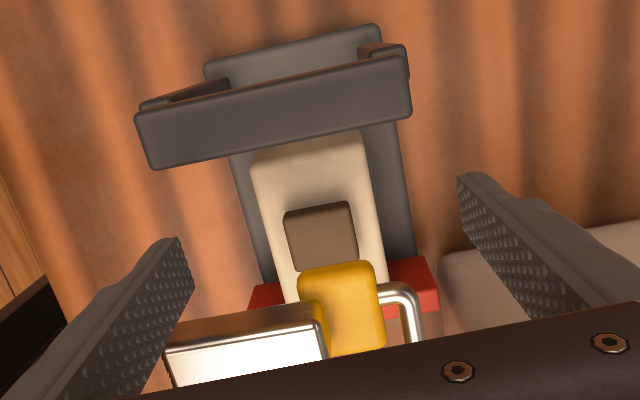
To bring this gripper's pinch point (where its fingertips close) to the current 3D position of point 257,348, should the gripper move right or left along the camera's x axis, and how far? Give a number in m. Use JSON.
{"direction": "left", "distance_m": 0.024}

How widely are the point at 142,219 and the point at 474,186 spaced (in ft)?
0.893

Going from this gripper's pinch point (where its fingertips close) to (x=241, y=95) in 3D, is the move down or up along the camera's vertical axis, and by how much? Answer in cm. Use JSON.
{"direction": "up", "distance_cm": 5.4}

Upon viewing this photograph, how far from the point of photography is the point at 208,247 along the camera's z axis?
36.2cm

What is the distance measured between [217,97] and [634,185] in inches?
12.19

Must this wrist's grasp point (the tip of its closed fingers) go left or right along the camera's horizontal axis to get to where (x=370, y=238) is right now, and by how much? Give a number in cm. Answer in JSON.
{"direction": "right", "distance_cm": 3.1}

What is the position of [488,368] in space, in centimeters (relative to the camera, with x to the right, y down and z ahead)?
(2.3, 2.3, 6.4)

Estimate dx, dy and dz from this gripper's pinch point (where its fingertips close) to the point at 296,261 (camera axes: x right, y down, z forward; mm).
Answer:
(-14, 23, 89)

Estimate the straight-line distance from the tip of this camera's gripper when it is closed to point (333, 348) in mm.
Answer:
51

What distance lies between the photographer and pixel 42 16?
31.0 centimetres

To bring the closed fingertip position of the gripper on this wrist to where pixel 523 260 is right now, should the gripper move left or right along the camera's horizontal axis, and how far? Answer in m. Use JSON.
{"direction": "right", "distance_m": 0.053}

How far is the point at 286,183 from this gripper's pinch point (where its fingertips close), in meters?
0.095

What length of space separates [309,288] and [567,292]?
107 mm

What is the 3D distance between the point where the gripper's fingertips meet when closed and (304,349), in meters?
0.045

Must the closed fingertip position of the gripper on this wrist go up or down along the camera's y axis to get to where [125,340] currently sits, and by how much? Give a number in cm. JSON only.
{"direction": "down", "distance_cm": 2.6}

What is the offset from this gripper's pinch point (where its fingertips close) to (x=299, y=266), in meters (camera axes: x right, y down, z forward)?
(-0.012, 0.026, 0.090)

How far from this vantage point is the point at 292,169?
27.2 cm

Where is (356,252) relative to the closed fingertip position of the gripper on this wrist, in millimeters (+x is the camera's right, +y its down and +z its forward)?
(21, 17, 87)

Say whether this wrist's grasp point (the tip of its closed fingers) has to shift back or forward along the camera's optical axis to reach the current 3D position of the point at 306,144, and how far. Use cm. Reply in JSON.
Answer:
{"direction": "forward", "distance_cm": 10.5}

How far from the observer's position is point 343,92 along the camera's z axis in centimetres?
17.8
